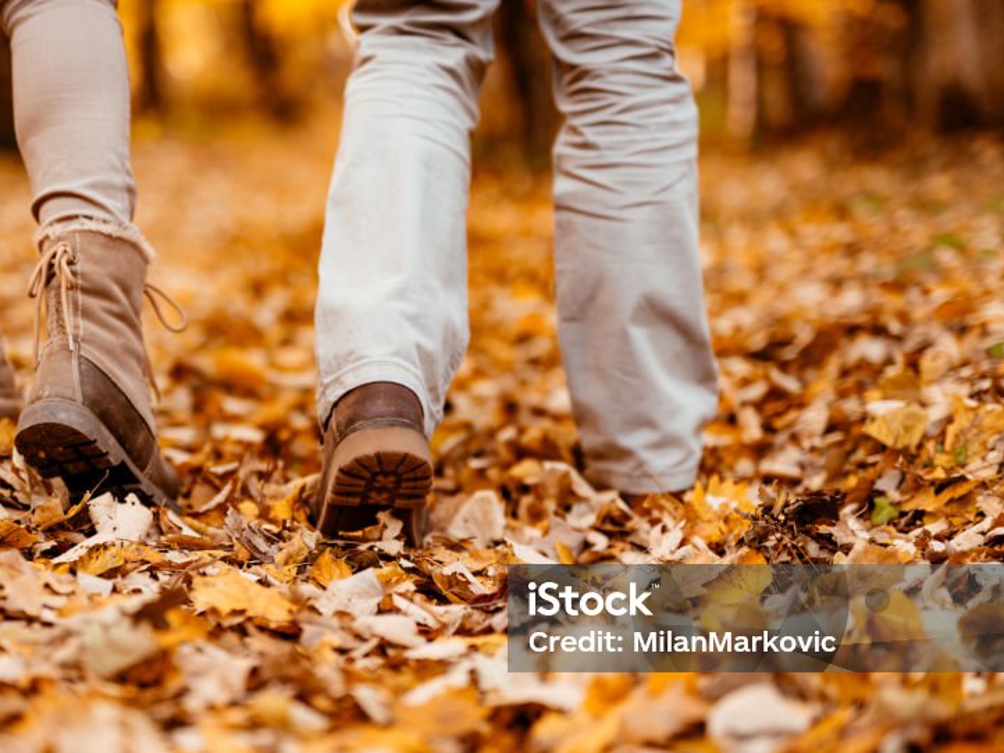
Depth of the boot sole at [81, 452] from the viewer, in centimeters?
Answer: The boot sole at [81, 452] sits about 109.9 centimeters away.
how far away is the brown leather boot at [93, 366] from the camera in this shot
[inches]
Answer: That's 44.4 inches.
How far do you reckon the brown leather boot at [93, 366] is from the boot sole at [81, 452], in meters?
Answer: Best guess: 0.077 meters.
